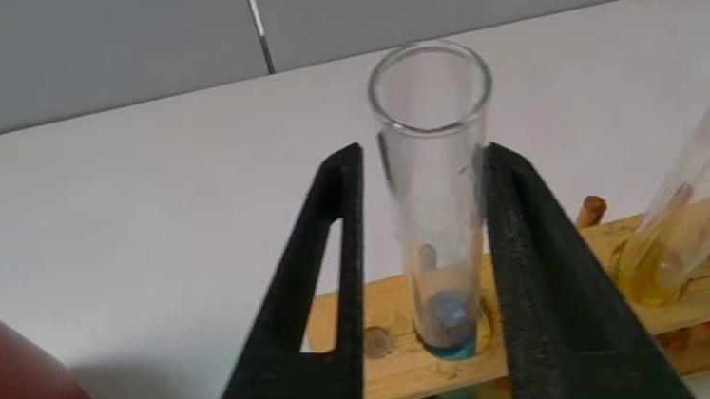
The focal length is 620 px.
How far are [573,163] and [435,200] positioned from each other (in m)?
0.22

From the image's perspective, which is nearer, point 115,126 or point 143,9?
point 143,9

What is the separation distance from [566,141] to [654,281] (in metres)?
0.16

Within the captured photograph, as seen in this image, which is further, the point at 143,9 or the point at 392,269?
the point at 143,9

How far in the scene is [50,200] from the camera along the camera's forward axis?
1.088ft

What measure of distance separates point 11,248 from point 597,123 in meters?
0.31

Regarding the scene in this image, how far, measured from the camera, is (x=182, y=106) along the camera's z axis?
0.36m

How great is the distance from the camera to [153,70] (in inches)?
13.57

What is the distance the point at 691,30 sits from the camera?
1.150 feet

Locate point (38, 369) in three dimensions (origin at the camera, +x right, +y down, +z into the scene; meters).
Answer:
(-0.110, 0.059, 0.216)

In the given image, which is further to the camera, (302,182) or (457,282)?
(302,182)

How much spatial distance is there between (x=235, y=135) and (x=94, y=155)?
0.08 meters

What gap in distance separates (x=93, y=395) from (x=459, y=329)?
0.618 ft

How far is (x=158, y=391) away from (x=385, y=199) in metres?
0.14

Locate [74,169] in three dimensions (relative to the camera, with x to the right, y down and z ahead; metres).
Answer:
(-0.155, -0.017, 0.342)

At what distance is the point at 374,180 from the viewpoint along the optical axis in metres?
0.32

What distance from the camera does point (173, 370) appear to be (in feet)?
0.90

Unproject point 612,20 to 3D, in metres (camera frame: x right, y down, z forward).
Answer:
(0.156, -0.108, 0.362)

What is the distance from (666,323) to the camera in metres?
0.18

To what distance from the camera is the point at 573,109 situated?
1.077ft

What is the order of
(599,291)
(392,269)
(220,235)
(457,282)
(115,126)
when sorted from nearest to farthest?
(599,291) < (457,282) < (392,269) < (220,235) < (115,126)

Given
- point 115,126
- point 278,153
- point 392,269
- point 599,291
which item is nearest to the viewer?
point 599,291

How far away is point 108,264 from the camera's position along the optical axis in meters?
0.31
